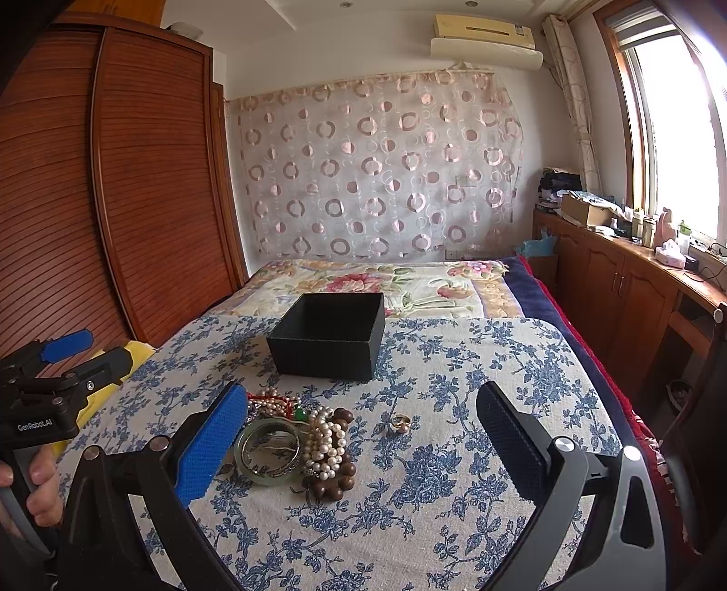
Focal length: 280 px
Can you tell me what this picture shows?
A bedroom with a bed holding an open box and a small pile of jewelry, with gripper jaws in the foreground and a large wooden wardrobe to the left.
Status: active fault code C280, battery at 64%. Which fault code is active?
C280.
What distance is the surface at <444, 428> from the camera at in m?
roughly 0.25 m
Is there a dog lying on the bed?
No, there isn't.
How much further from the lens than the surface at <487, 515> is the surface at <350, 102> in m?
roughly 1.55 m
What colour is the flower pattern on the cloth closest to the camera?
Blue.
